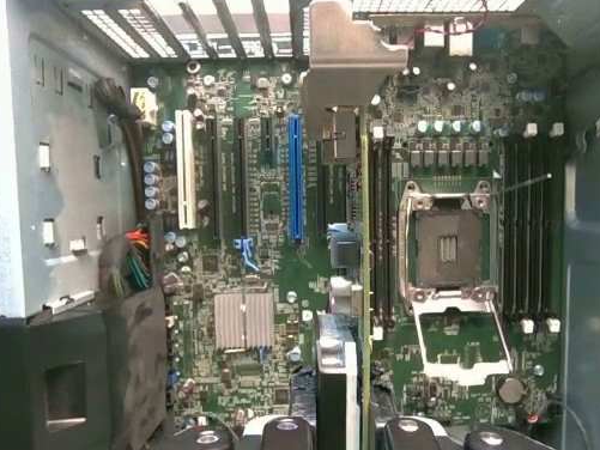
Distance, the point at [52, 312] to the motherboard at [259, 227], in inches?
6

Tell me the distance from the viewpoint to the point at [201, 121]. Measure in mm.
359

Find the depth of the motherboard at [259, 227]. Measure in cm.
37

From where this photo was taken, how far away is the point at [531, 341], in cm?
37

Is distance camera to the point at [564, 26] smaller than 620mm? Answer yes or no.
yes

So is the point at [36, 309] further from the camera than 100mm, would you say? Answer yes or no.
yes

